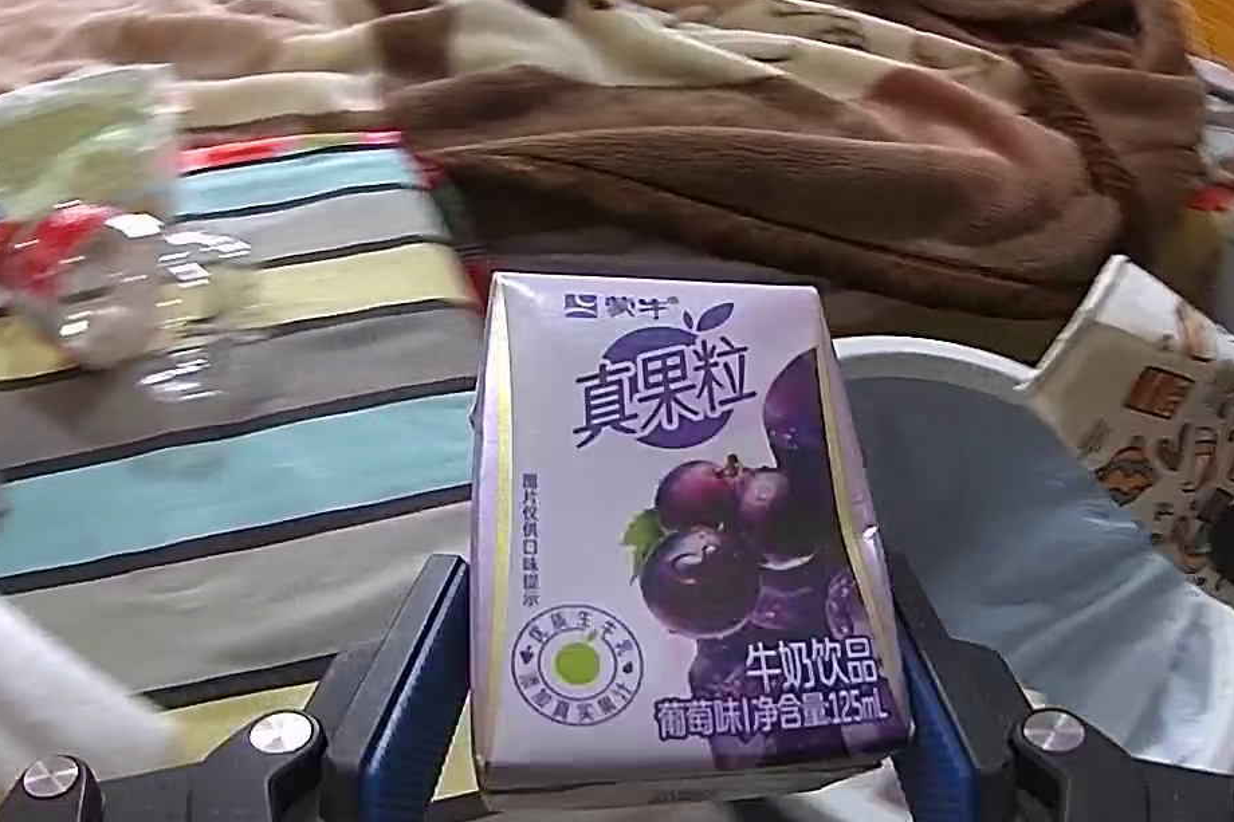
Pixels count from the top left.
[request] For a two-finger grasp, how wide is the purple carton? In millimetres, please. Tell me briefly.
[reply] The purple carton has a width of 50 millimeters.
